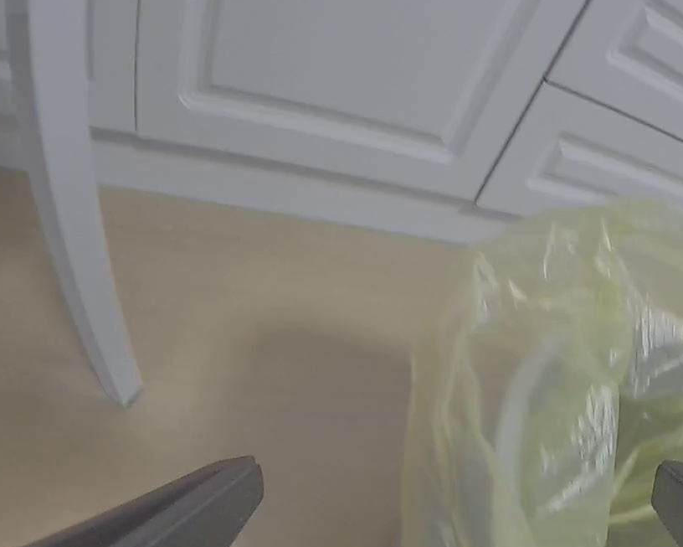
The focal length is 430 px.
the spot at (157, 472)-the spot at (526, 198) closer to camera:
the spot at (157, 472)
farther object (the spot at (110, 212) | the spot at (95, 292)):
the spot at (110, 212)
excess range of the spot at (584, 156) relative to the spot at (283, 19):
0.10 m
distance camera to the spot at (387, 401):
0.41 m
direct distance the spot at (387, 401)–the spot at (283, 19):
0.37 m
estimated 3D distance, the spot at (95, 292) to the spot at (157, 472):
0.16 m
